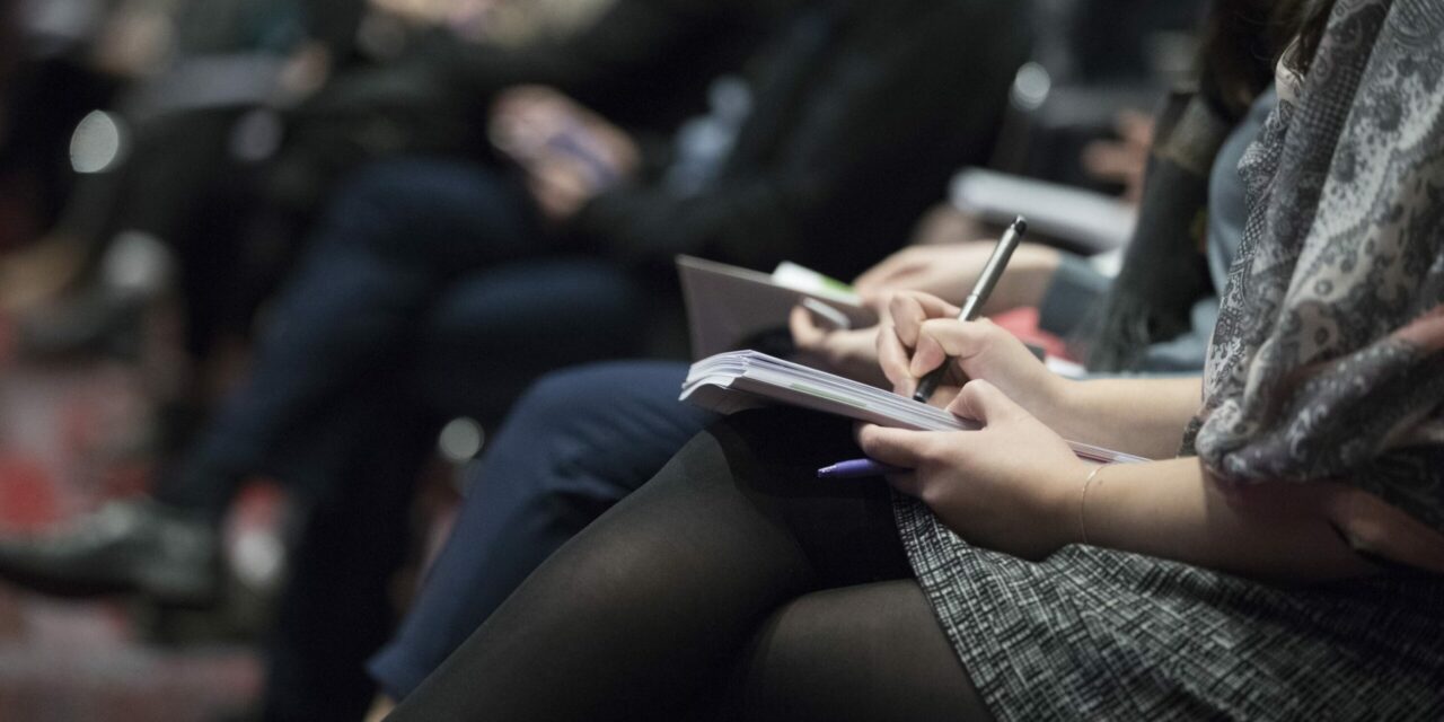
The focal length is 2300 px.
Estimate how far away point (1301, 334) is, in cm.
112.5
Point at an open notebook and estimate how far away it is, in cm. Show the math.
Pixel: (825, 395)
Edge pixels: (690, 372), (1145, 459)
Span in the image = sqrt((1145 - 690)^2 + (459 - 372)^2) = 463 px
True span: about 25.0 cm
Distance from the camera = focal length * true span / span in the image = 2300 * 25.0 / 463 = 124.2 cm
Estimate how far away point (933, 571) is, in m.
1.21
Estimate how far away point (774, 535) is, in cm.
124.5
